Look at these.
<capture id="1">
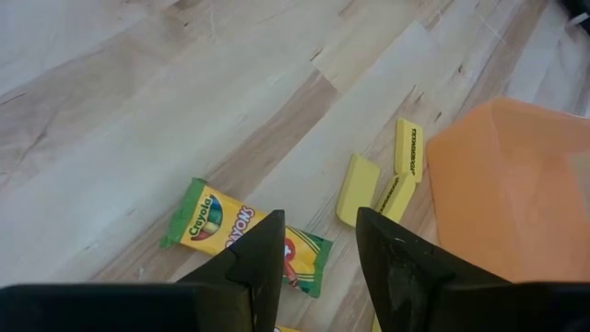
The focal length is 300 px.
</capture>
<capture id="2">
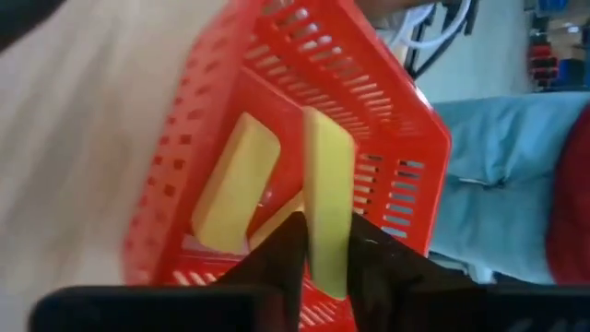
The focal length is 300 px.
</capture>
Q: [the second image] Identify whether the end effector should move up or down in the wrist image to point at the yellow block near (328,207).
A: Needs to go up.
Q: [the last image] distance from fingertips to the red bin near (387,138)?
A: Around 104 mm to the red bin near (387,138).
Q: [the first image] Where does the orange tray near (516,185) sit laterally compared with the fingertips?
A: That's 219 mm right.
